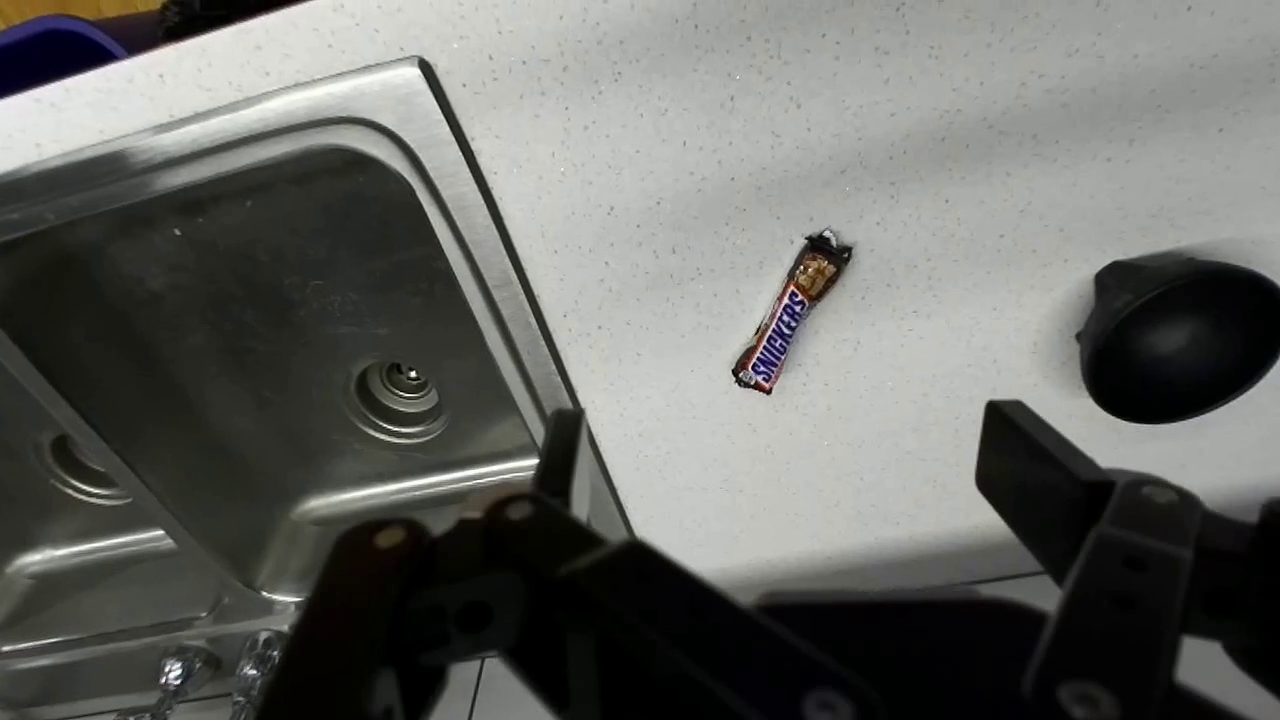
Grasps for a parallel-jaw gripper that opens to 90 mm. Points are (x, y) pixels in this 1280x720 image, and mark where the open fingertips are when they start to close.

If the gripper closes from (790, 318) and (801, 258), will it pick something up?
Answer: No

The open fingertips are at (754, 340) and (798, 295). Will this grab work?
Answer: No

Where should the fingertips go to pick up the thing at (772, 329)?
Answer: [[746, 308], [805, 327]]

